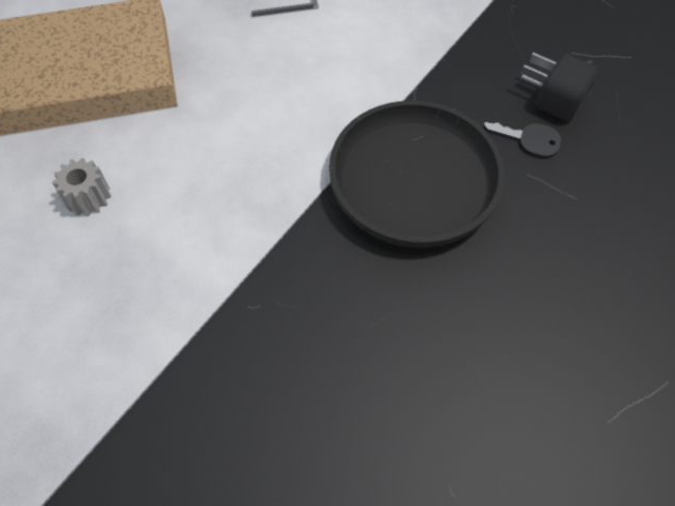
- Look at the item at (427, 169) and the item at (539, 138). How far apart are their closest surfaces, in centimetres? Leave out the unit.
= 1.6
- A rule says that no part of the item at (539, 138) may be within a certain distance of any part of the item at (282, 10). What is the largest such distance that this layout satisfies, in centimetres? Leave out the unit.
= 14.7
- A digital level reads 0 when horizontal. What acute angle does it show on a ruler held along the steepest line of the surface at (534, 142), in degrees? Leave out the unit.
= 0
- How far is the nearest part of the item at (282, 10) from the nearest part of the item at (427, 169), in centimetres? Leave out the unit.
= 11.0
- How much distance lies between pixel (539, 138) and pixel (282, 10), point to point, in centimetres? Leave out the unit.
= 19.7
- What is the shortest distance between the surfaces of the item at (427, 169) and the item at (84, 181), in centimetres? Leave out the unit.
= 12.7
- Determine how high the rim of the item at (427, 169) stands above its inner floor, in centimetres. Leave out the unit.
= 1.2
